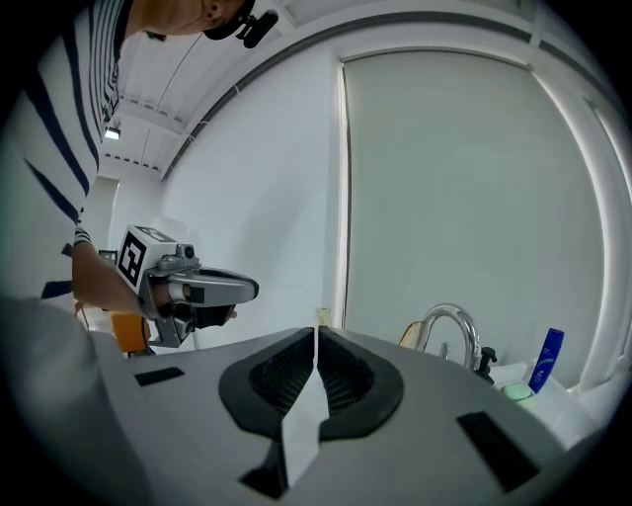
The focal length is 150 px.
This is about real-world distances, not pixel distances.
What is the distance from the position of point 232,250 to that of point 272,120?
66.3 centimetres

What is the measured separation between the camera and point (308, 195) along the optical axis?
1.521ft

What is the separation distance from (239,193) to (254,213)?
0.176 metres

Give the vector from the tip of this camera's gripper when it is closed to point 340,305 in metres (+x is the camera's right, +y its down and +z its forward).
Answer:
(0.090, 0.140, 0.408)

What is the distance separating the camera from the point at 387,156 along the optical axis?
1.631 ft

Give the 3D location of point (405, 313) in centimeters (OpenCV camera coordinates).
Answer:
(29.5, 20.6, 43.6)

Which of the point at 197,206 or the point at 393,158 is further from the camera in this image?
the point at 197,206

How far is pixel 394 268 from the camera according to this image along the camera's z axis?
46.7 cm

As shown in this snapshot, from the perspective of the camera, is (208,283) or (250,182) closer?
(208,283)

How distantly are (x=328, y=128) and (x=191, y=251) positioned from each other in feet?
1.871

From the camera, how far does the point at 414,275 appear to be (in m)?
0.437

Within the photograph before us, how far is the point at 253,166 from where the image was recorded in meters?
0.602

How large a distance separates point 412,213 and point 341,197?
256 millimetres

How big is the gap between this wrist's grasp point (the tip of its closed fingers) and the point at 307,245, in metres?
0.355

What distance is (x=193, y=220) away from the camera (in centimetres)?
84.3

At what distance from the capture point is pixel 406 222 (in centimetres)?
46.2

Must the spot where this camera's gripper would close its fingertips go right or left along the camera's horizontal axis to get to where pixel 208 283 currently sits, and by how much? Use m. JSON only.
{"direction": "left", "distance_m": 0.117}

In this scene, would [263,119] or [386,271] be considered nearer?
[386,271]

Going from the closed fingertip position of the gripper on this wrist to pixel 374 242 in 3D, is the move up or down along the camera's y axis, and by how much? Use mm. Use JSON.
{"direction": "up", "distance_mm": 87}

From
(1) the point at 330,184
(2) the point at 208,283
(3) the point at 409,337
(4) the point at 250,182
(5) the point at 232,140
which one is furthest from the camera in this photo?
(5) the point at 232,140

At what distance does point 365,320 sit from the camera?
492 mm

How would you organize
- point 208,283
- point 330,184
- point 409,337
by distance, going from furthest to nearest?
point 330,184
point 409,337
point 208,283

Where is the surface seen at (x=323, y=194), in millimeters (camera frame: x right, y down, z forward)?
(19, -179, 442)

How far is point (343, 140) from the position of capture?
53.5cm

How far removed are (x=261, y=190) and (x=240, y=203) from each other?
135 mm

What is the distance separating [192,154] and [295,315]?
1844 millimetres

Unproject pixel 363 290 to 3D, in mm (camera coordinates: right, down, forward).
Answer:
(165, 134, 505)
